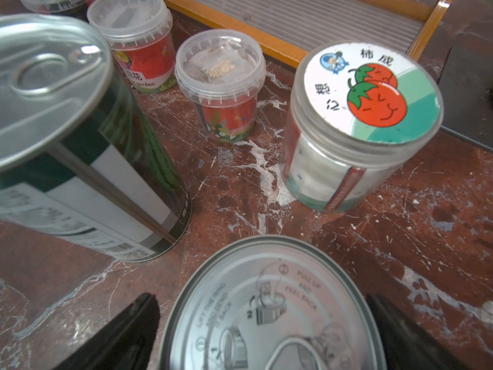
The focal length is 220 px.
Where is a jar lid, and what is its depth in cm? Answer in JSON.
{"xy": [373, 93], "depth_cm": 12.3}
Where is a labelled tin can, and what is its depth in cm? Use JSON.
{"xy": [66, 168], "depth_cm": 7.3}
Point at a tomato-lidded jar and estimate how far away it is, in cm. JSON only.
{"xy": [366, 113], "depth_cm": 11.6}
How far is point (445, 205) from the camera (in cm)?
18.6
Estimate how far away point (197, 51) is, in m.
0.174
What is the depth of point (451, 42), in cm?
29.2
